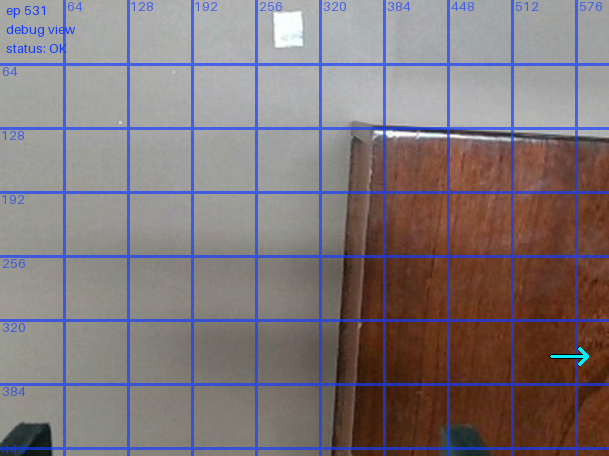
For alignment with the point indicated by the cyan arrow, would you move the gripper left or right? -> Right.
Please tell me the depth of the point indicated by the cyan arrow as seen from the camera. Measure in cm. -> About 37.3 centimeters.
